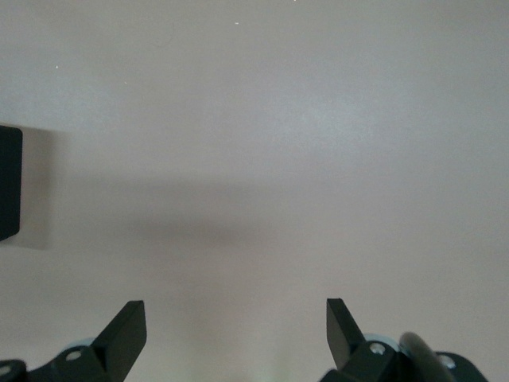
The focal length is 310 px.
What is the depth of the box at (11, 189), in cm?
63.1
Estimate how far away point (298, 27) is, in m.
0.568
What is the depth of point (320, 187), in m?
0.609
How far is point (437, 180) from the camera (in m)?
0.595
